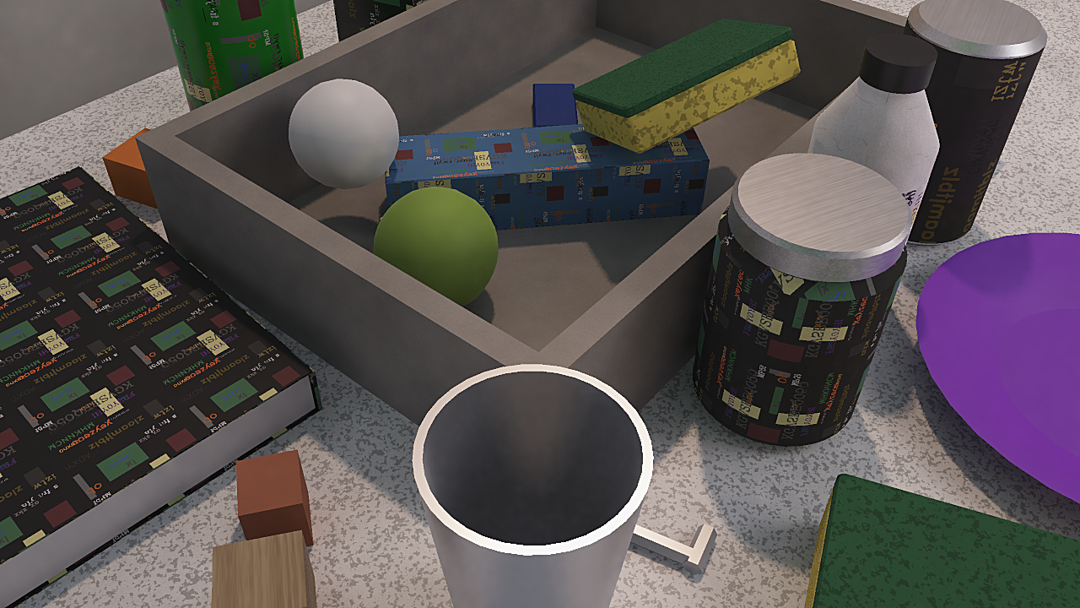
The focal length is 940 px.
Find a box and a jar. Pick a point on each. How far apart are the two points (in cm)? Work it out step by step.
Box: pixel (553, 175), depth ≈ 50.8 cm
Jar: pixel (798, 296), depth ≈ 35.6 cm
Difference in the image plane ≈ 11.3 cm
Depth difference = 50.8 - 35.6 = 15.2 cm
Straight-line distance = sqrt(difference in the image plane^2 + depth difference^2) = sqrt(11.3^2 + 15.2^2) = 18.9 cm
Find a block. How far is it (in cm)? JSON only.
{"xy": [553, 105], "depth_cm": 60.2}
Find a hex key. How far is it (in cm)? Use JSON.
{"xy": [677, 550], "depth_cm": 37.2}
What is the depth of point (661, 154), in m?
0.52
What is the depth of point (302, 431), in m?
0.42
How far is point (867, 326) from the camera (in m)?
0.37
